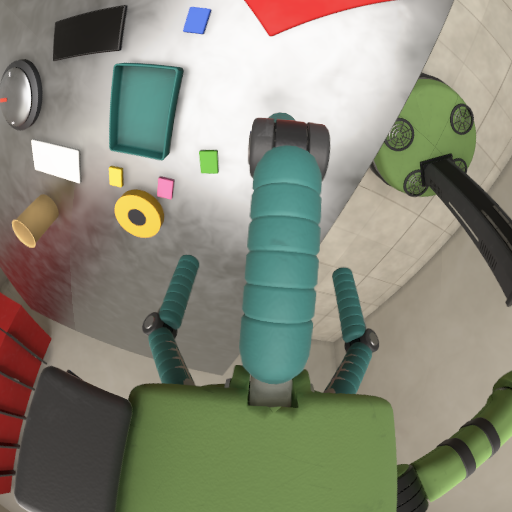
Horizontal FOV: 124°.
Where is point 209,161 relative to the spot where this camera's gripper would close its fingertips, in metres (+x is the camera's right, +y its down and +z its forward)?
(-0.077, -0.127, 0.199)

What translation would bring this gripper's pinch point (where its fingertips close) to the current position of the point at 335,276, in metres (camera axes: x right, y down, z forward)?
(0.042, 0.027, 0.014)

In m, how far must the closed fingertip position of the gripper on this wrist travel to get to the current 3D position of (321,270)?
1.548

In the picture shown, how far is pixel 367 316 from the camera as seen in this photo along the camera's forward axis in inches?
79.56

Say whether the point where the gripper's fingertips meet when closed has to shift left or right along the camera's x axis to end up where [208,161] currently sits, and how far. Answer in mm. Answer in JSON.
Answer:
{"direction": "left", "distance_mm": 79}

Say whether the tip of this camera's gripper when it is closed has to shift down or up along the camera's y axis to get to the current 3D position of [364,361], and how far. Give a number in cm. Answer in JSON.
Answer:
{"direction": "down", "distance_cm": 6.5}

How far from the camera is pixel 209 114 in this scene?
284 mm

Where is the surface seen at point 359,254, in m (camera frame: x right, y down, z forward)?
(0.688, -0.010, 1.470)

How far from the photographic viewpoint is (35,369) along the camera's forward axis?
1.175 metres

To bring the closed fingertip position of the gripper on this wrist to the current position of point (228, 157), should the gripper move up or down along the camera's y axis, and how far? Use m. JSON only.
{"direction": "up", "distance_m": 0.134}

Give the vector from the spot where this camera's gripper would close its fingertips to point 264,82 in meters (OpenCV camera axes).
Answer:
(0.003, -0.211, 0.119)

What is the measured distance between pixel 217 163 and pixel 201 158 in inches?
1.00

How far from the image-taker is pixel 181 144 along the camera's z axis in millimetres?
318

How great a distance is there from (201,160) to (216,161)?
0.076 feet

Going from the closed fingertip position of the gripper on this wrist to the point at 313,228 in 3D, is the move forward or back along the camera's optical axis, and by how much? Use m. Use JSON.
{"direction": "back", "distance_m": 0.090}

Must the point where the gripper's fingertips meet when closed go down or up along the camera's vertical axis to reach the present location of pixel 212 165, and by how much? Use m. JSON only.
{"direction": "up", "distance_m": 0.122}

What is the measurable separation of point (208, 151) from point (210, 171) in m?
0.033

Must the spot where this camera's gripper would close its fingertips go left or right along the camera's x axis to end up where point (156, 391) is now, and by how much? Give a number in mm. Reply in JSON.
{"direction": "left", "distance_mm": 29}

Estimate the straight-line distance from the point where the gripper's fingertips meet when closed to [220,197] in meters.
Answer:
0.277

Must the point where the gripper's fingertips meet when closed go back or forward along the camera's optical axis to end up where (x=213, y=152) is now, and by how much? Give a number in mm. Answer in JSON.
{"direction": "forward", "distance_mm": 188}
